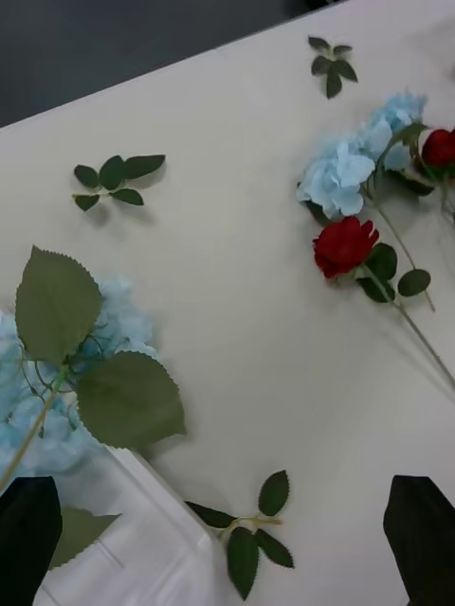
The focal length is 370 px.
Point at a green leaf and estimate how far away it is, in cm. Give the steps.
Pixel: (123, 399)
Opposite edges: (81, 415), (175, 385)
Apparent span = √((175 - 81)² + (415 - 385)²) = 99 px
True span ≈ 9.0 cm
Distance = focal length × true span / apparent span = 370 × 9.0 / 99 = 33.6 cm
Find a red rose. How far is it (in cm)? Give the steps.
Pixel: (343, 247)
Opposite edges: (317, 263), (373, 225)
Apparent span = √((373 - 317)² + (263 - 225)²) = 68 px
True span ≈ 8.5 cm
Distance = focal length × true span / apparent span = 370 × 8.5 / 68 = 46.2 cm
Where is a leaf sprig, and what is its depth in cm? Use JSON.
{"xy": [336, 63], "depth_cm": 68.7}
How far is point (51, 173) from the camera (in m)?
0.468
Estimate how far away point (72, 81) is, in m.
1.665
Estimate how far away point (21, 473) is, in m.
0.322
